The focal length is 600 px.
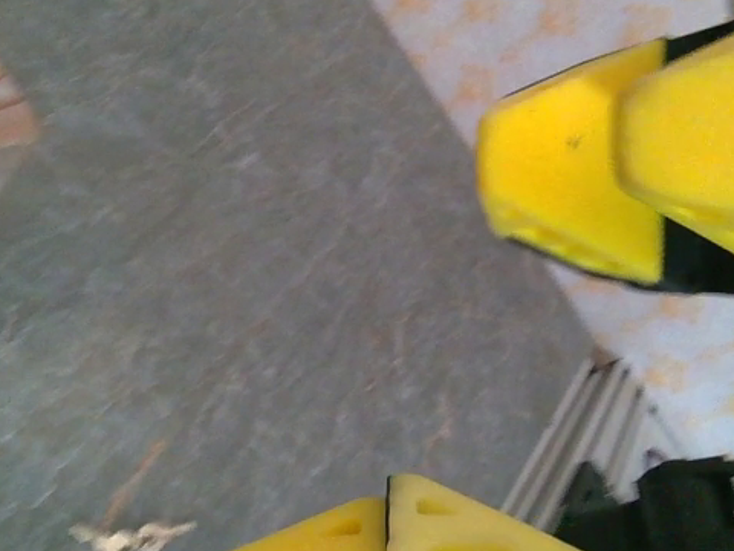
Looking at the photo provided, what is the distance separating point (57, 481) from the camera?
0.271 metres

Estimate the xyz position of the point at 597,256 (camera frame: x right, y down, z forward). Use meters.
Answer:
(0.054, -0.004, 0.141)

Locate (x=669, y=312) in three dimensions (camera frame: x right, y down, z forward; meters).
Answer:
(0.358, 0.044, 0.702)

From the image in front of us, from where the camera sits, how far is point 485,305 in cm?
58.9

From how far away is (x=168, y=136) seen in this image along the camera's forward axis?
1.359 feet

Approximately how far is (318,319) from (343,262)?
64 millimetres

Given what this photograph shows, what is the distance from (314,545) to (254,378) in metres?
0.303

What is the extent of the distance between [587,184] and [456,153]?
0.584 m

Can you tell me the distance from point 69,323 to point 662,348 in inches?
25.86

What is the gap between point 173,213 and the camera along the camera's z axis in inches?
15.21

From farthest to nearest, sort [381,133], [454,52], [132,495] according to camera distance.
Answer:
[454,52] > [381,133] > [132,495]

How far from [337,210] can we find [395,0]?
41.3 cm

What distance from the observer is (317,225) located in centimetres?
47.5

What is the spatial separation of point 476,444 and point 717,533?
175 mm

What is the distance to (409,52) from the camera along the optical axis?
789mm

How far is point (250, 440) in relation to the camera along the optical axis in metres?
0.346

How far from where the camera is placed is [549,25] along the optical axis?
682 mm

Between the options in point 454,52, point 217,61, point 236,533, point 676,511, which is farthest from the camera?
point 454,52

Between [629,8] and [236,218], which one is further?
[629,8]

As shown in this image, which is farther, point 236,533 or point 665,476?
point 665,476

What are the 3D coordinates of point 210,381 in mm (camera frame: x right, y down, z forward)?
(-90, 61, 347)

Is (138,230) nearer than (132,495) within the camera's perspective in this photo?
No

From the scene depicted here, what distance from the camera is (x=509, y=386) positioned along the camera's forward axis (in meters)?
0.549
